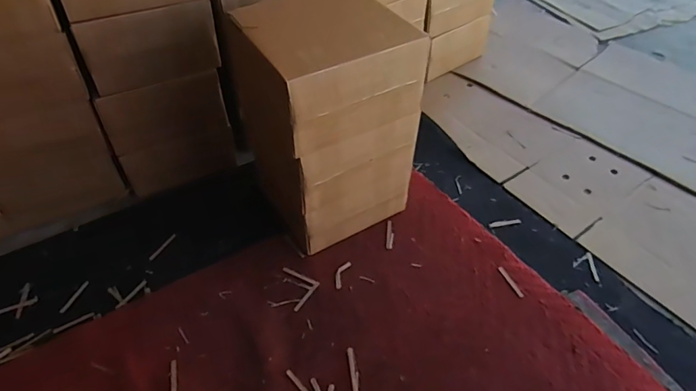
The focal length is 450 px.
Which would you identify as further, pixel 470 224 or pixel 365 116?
pixel 470 224

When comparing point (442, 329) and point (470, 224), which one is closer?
point (442, 329)

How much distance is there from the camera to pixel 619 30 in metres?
1.72

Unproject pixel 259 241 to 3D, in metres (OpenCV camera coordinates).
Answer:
(-0.203, 0.104, 1.015)

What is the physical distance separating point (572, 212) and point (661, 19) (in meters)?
1.19

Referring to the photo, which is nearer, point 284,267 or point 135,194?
point 284,267

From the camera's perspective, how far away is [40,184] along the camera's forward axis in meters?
0.92

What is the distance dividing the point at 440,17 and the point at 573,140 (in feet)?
1.65

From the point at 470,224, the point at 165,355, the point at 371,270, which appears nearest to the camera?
the point at 165,355

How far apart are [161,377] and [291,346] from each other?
0.23 m

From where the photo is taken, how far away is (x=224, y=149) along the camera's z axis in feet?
3.47

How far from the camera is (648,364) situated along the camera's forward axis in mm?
821

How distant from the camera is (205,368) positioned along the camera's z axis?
0.78m

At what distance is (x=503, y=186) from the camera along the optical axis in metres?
1.12

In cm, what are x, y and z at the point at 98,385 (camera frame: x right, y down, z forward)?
(-42.7, 32.5, 75.8)

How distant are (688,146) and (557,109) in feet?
1.28

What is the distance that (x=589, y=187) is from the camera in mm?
1121

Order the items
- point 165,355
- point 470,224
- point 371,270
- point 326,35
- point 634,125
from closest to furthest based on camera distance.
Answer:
point 326,35 → point 165,355 → point 371,270 → point 470,224 → point 634,125

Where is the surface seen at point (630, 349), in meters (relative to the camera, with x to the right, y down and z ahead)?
(0.499, 0.272, 0.835)

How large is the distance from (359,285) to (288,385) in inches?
9.08

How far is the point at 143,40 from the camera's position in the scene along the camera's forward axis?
83.7cm

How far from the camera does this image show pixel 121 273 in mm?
906

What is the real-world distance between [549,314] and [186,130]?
2.747 feet
